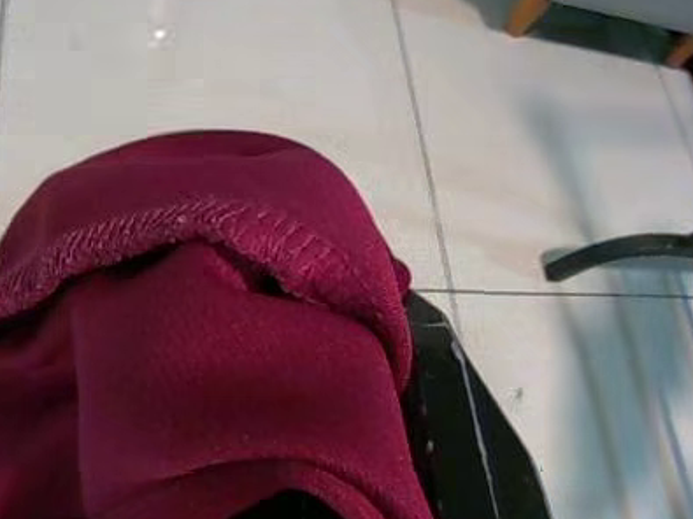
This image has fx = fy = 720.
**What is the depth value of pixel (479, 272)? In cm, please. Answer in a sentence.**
By my estimate, pixel (479, 272) is 93 centimetres from the camera.

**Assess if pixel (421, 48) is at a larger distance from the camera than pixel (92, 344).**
Yes.

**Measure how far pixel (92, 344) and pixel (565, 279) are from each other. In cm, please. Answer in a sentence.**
The real-world distance between pixel (92, 344) and pixel (565, 279) is approximately 93 centimetres.

